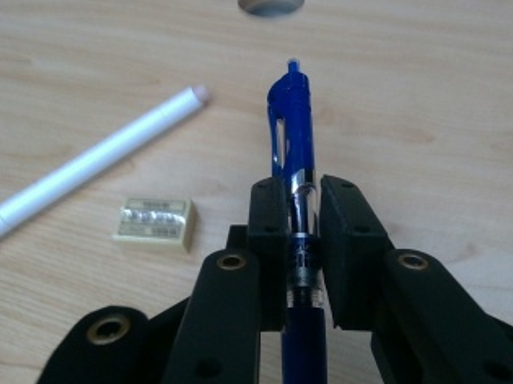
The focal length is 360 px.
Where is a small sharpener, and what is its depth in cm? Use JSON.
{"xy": [153, 222], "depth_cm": 15.4}
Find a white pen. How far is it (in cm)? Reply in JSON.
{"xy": [69, 186], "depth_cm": 17.4}
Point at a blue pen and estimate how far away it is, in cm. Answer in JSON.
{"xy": [290, 126], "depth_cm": 11.7}
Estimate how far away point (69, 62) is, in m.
0.236
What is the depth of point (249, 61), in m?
0.226
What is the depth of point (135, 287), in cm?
15.2
